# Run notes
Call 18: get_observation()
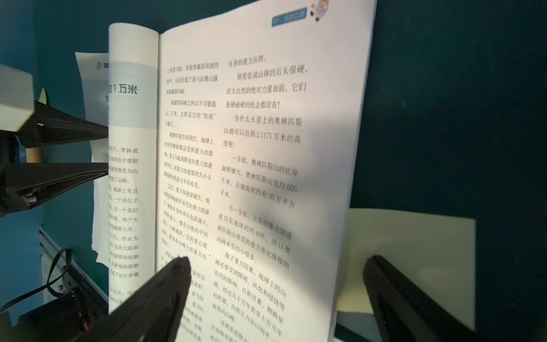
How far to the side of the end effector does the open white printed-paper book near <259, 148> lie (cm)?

0.9 centimeters left

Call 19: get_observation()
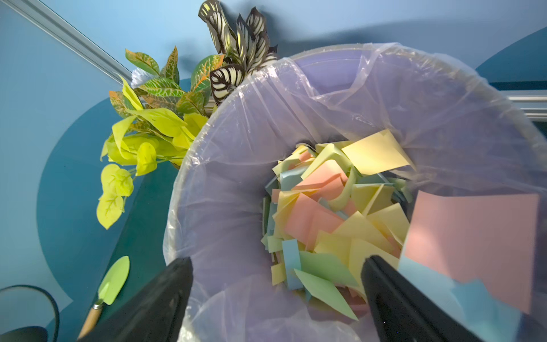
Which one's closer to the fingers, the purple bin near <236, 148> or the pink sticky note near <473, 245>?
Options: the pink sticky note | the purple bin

the pink sticky note

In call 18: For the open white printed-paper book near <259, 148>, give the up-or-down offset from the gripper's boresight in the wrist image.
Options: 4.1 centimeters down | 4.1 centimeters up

4.1 centimeters up

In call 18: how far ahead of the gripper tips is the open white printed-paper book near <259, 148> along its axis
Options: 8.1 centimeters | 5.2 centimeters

5.2 centimeters

